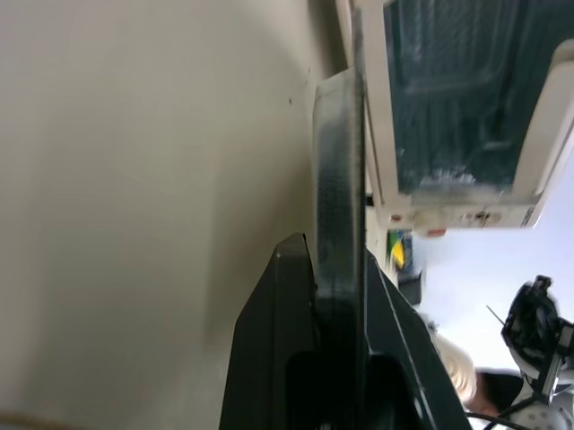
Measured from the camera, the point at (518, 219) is 40.6 centimeters away.
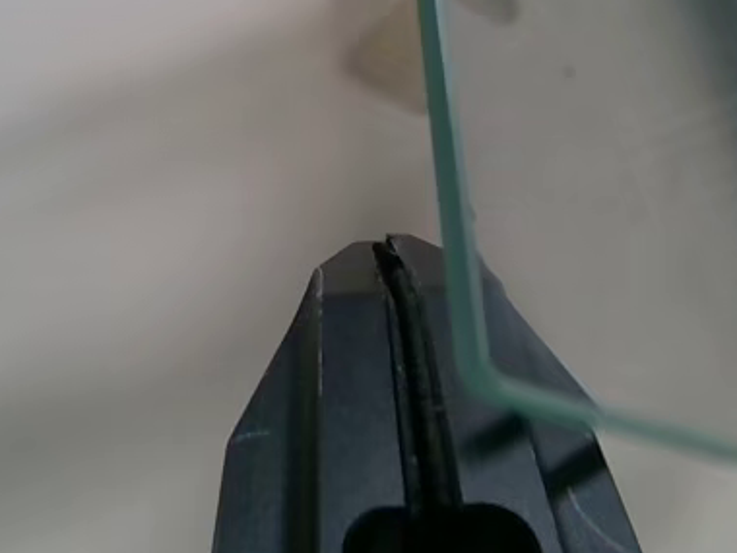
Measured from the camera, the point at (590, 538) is 6.2 centimeters away.
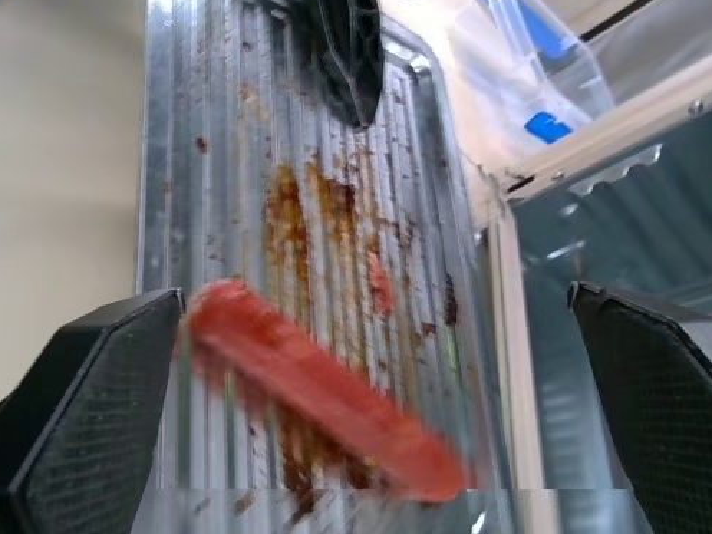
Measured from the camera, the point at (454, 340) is 22.0 centimeters away.
